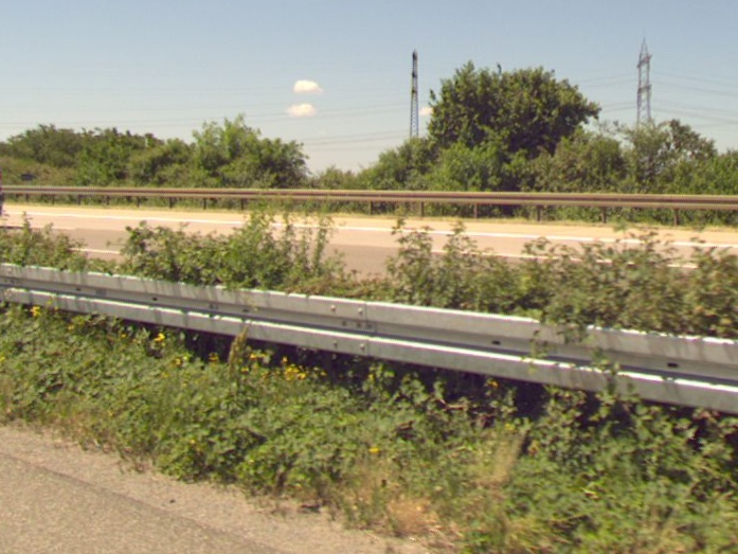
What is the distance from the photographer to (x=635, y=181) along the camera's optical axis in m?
28.3

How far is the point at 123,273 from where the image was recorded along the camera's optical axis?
25.7 ft

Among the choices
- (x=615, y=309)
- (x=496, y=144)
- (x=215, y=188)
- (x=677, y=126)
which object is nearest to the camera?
(x=615, y=309)

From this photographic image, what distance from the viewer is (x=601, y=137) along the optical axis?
3105 cm

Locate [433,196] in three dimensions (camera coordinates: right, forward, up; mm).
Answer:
(1818, 29163, 2198)

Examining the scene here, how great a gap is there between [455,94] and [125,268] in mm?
24876

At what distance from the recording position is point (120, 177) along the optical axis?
4495 cm

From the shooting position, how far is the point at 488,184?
3058cm

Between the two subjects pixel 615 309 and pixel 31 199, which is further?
pixel 31 199

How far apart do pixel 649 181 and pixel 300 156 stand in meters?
15.0

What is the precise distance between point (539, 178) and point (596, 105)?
3.13 m

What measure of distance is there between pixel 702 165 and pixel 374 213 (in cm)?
1055

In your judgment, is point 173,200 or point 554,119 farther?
point 173,200

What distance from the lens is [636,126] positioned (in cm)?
2845

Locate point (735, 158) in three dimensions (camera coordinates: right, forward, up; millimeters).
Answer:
(9573, 26940, 3003)

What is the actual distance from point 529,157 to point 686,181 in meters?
5.44

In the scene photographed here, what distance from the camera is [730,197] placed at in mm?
26115

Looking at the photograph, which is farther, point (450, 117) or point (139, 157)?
point (139, 157)

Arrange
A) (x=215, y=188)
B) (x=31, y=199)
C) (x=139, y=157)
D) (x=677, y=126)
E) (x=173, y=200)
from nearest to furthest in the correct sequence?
(x=31, y=199)
(x=677, y=126)
(x=173, y=200)
(x=215, y=188)
(x=139, y=157)

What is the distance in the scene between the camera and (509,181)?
102 ft

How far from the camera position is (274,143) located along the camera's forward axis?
128 feet

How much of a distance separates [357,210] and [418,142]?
2962mm

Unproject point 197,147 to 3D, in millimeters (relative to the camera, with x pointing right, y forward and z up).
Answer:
(-6557, 40750, 4903)
